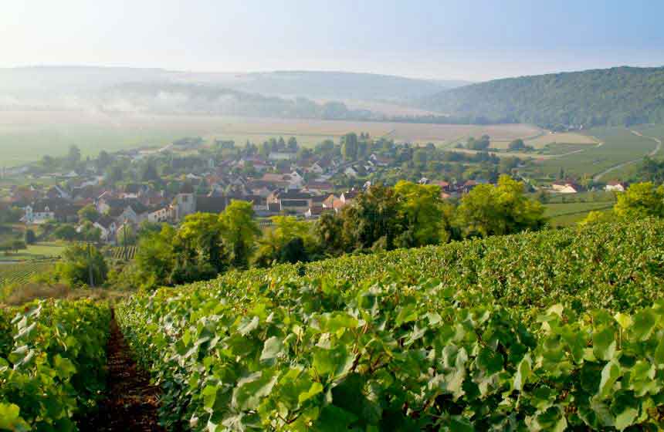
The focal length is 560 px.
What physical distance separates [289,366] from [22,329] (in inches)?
144

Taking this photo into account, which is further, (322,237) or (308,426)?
(322,237)

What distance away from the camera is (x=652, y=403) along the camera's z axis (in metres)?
2.24

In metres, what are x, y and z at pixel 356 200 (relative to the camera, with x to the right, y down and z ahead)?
(1.87, -1.16, 43.31)

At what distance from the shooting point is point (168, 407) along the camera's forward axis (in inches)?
240

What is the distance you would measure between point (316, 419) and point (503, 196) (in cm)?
4466

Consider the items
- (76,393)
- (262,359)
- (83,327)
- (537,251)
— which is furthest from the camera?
(537,251)

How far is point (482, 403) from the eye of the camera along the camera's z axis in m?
2.75

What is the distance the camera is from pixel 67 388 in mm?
4422

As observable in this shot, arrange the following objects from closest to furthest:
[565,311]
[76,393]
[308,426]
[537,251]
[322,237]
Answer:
1. [308,426]
2. [565,311]
3. [76,393]
4. [537,251]
5. [322,237]

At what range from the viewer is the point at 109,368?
12305 mm

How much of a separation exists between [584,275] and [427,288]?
31.3 ft

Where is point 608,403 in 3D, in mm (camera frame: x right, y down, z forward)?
(1187, 803, 2418)

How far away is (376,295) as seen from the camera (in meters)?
4.03

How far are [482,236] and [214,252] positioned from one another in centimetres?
2178

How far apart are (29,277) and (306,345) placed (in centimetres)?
7254

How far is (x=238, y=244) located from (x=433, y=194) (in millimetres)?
17072

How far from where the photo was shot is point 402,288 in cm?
548

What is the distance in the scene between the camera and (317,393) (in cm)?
233

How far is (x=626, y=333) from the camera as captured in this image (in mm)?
2541

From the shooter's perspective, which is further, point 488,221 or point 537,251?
point 488,221

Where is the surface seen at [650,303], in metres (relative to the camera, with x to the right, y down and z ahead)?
(5.78, 1.59, 10.24)

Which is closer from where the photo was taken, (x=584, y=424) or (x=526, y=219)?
(x=584, y=424)
